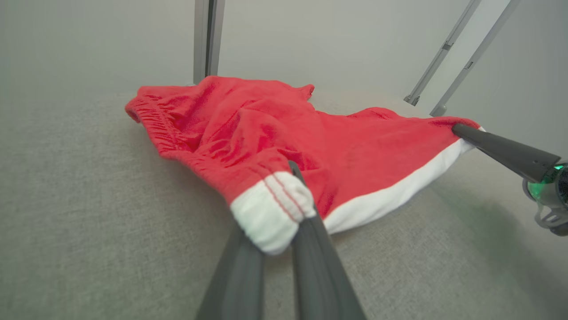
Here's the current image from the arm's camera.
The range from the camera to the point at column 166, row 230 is 13.7 centimetres.
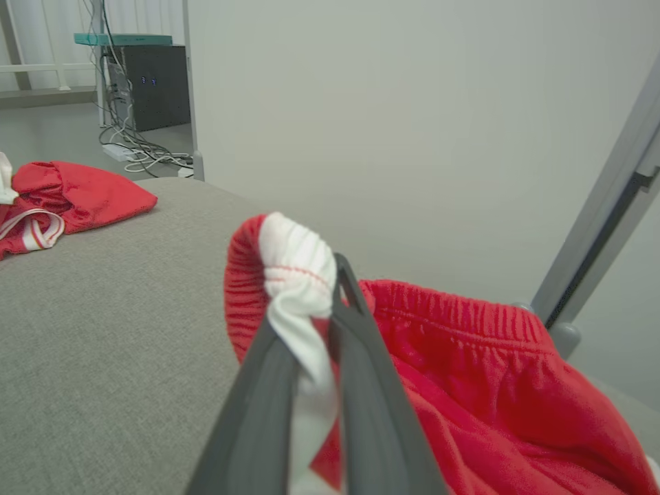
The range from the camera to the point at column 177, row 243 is 38.3 centimetres.
